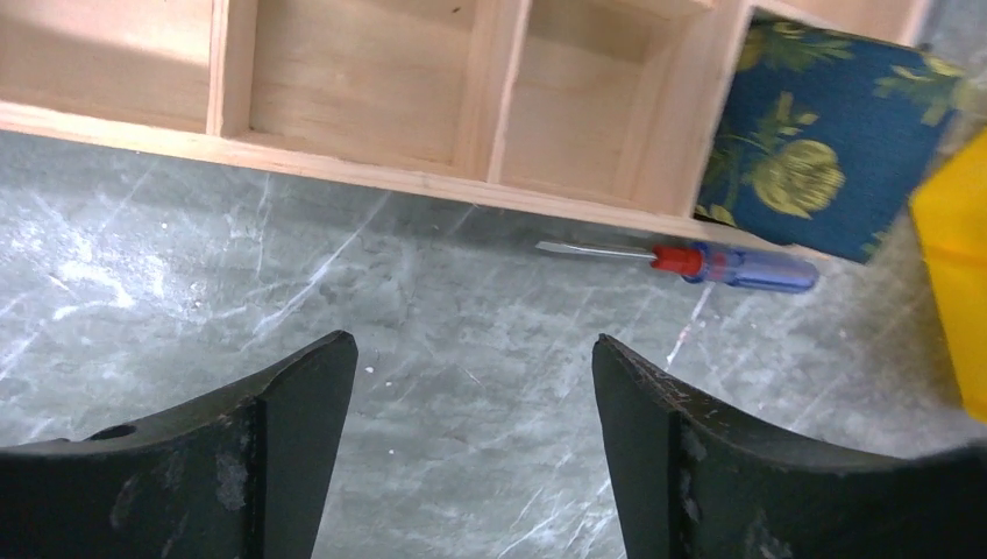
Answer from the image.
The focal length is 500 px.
If we only count the gripper's forward direction, how far is the glossy yellow bin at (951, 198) from the fingertips, in millimetres? Roughly is fine. Reply in plain English. Moving straight along its axis, the tool tip reaches the level of the glossy yellow bin after 126 millimeters.
Does reaching the little blue-handled screwdriver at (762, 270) mean moving the hand left or right? Reply in plain English. Aligning the TCP with the little blue-handled screwdriver requires a shift to the right.
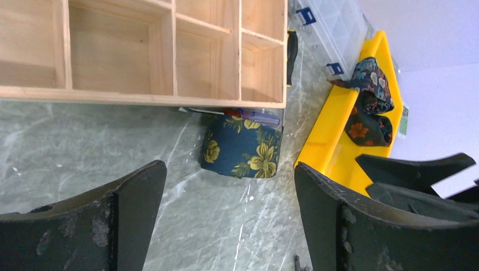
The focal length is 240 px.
If we only count the gripper's forward direction, how far is the glossy yellow bin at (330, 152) from the fingertips, in millimetres? Roughly is fine. Reply in plain English. Moving straight along its axis, the tool tip reaches the level of the glossy yellow bin after 142 millimeters.
Does reaching the glossy yellow bin mean moving the hand left or right? Reply in plain English. Aligning the TCP with the glossy yellow bin requires a shift to the right.
